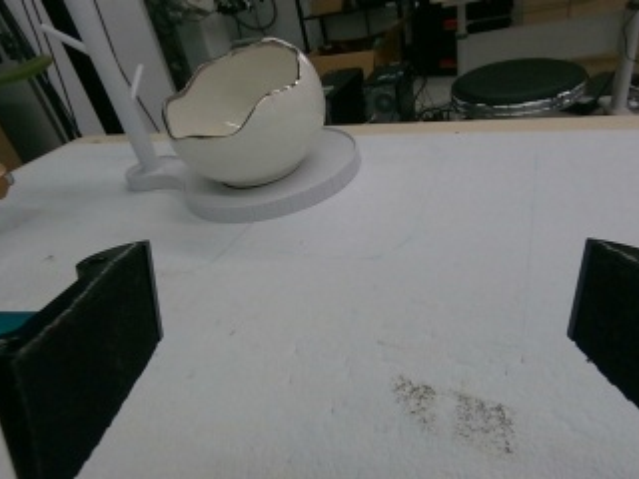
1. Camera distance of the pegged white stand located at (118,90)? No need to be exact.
42 cm
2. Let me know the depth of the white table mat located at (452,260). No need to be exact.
26 cm
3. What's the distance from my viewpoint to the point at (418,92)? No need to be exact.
256 cm
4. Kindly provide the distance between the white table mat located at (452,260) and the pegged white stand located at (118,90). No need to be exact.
35 cm
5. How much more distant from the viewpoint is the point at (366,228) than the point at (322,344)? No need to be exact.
8 cm
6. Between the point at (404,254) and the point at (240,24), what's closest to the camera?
the point at (404,254)
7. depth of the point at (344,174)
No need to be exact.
36 cm
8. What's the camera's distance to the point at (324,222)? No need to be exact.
32 cm
